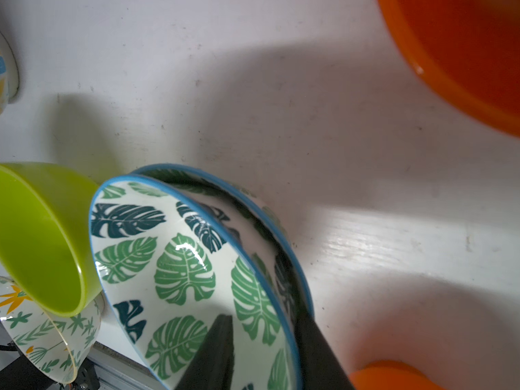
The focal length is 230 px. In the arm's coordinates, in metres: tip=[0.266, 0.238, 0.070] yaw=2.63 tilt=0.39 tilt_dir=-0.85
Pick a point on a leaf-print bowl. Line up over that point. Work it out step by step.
Leaf-print bowl: pixel (70, 342)
Spot straight below the gripper: (298, 249)
Offset right in the image ≈ -0.188 m
Offset up in the image ≈ -0.103 m
Image right, in the arm's axes = (cos(yaw), sin(yaw)) = (cos(2.63), sin(2.63)) = (-0.872, 0.490)
Image up, in the arm's axes = (-sin(yaw), cos(yaw)) = (-0.490, -0.872)
Move = offset right × image right + offset up × image up = -0.188 × (-0.872, 0.490) + (-0.103) × (-0.490, -0.872) = (0.214, -0.002) m
Target = tip + move = (0.266, 0.238) + (0.214, -0.002) = (0.480, 0.236) m
Distance to move = √(0.214² + (-0.002)²) = 0.214 m
Already lined up (within 0.02 m)? 0.214 ≥ 0.02, so no
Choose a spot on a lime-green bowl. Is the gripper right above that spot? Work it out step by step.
Lime-green bowl: pixel (43, 190)
Spot straight below the gripper: (298, 249)
Offset right in the image ≈ -0.144 m
Offset up in the image ≈ 0.036 m
Image right, in the arm's axes = (cos(yaw), sin(yaw)) = (cos(2.63), sin(2.63)) = (-0.872, 0.490)
Image up, in the arm's axes = (-sin(yaw), cos(yaw)) = (-0.490, -0.872)
Move = offset right × image right + offset up × image up = -0.144 × (-0.872, 0.490) + 0.036 × (-0.490, -0.872) = (0.108, -0.102) m
Target = tip + move = (0.266, 0.238) + (0.108, -0.102) = (0.374, 0.136) m
Distance to move = √(0.108² + (-0.102)²) = 0.149 m
Lined up (within 0.02 m)? 0.149 ≥ 0.02, so no
